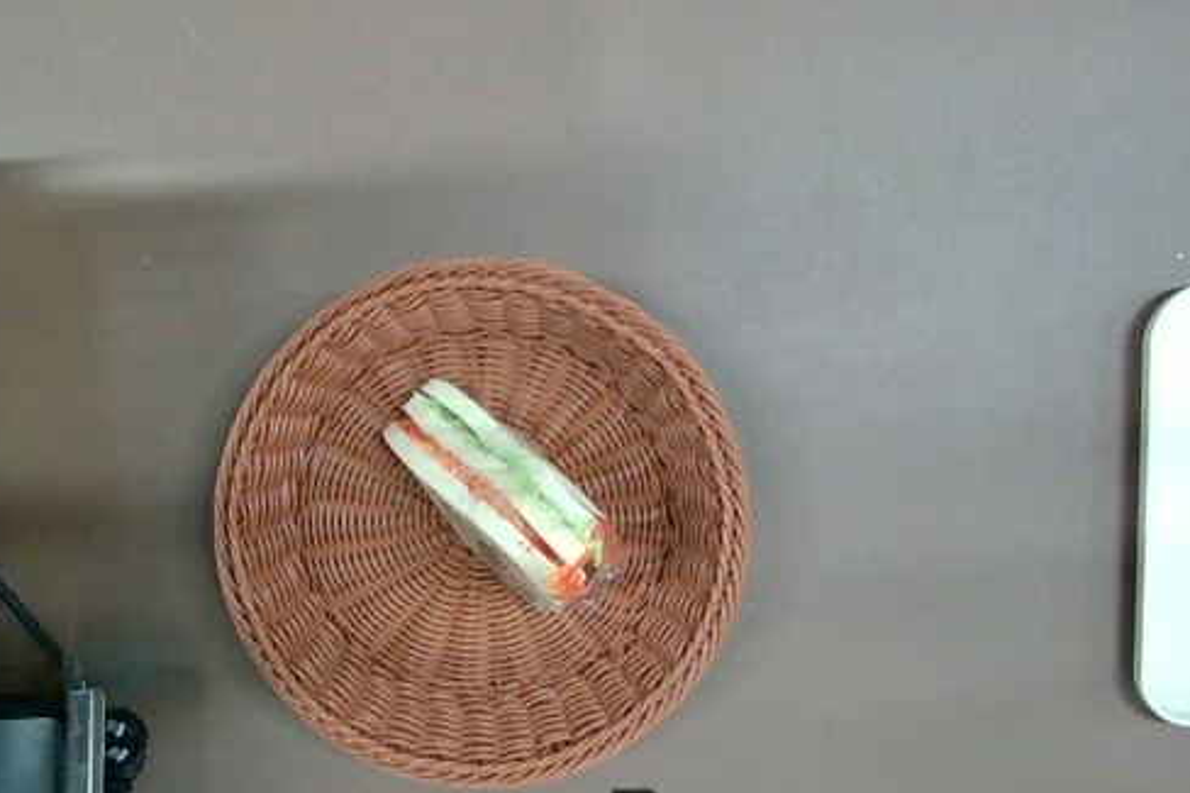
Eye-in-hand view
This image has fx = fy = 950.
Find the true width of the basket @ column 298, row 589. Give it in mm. Close to 292 mm.
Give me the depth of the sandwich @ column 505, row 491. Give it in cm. About 46.8 cm.
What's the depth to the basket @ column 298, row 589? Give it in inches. It's roughly 21.9 in from the lens.
